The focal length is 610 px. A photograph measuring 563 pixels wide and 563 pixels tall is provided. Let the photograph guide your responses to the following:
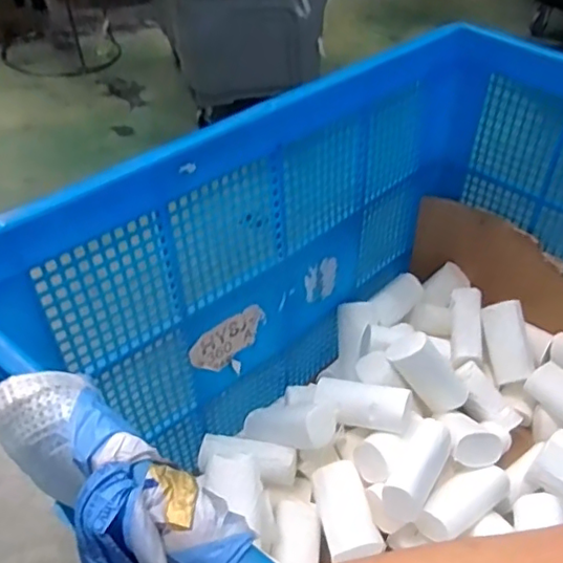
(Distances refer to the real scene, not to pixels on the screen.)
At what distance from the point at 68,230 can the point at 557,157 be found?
2.197 ft

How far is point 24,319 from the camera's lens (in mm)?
562

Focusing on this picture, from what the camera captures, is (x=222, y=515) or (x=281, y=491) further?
(x=281, y=491)

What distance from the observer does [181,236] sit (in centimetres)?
66.7

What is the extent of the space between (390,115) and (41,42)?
1.632m

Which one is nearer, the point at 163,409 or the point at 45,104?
the point at 163,409

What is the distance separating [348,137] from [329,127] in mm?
45

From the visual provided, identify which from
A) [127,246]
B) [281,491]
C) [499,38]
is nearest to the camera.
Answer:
[127,246]

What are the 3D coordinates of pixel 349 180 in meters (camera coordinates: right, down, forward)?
(0.096, -0.127, 0.859)

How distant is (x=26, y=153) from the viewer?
5.205 feet

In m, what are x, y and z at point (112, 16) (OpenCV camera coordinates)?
(-0.565, -0.879, 2.411)

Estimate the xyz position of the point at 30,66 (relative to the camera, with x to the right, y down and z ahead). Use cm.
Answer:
(-72.7, -60.4, 205.6)

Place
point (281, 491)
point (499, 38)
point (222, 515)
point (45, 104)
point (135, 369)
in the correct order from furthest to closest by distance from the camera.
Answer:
point (45, 104), point (499, 38), point (281, 491), point (135, 369), point (222, 515)

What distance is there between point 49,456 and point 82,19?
6.863 ft

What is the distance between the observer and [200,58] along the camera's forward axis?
5.530 ft

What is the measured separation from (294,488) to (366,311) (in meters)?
0.296

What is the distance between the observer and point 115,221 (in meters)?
0.599

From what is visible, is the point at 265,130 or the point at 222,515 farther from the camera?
the point at 265,130

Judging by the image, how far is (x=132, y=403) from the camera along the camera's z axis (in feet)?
2.327

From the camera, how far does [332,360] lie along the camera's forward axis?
3.231 feet

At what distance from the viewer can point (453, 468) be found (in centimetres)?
76.3

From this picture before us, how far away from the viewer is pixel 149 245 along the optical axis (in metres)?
0.639

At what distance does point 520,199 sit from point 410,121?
0.679ft
